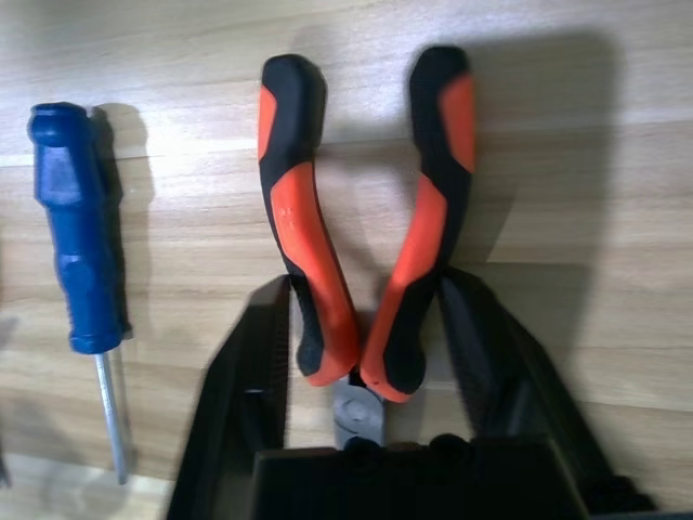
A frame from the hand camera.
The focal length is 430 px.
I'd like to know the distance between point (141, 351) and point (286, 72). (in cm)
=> 12.5 centimetres.
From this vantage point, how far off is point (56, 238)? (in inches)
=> 5.7 inches.
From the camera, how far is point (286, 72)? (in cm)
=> 9.7 centimetres.
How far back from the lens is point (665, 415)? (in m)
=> 0.122 metres.
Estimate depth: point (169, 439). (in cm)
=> 17.6 centimetres.
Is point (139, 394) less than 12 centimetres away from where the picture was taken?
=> No.
